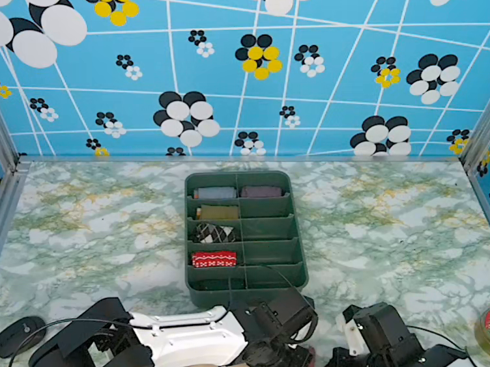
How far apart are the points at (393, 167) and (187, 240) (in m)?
0.58
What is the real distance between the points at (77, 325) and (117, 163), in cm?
75.7
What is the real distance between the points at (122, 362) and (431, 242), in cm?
83.2
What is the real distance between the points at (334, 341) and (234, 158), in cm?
55.4
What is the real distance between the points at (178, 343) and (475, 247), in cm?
81.1
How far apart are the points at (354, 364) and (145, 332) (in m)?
0.42
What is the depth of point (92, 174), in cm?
119.8
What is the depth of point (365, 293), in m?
0.99
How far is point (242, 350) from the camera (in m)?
0.62
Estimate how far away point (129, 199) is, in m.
1.15
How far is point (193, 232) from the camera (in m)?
1.02
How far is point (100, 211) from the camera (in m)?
1.12
